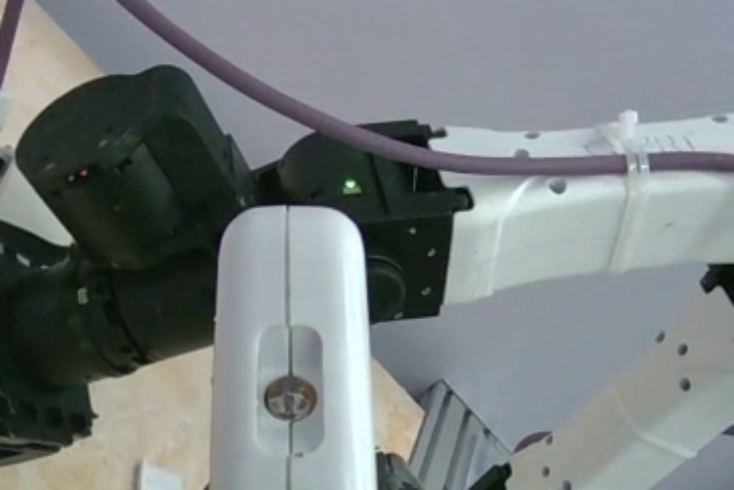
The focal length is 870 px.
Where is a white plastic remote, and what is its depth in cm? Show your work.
Pixel: (291, 341)
Endpoints: (210, 447), (372, 447)
Apparent span = 372 - 210 = 162 px
True span ~ 1.6 cm
Distance = focal length * true span / apparent span = 870 * 1.6 / 162 = 8.6 cm
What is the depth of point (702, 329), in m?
0.463
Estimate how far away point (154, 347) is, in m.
0.377
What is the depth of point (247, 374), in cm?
8.9
